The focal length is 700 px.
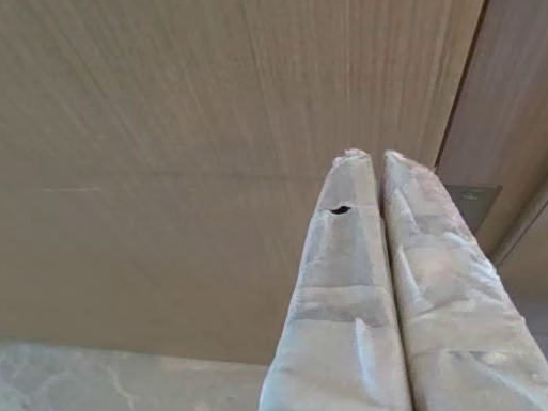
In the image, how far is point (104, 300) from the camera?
0.552m

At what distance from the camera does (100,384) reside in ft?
2.326

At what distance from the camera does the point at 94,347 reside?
71.9cm

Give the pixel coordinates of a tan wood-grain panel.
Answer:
[59, 31]

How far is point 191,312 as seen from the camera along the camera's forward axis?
1.844 feet
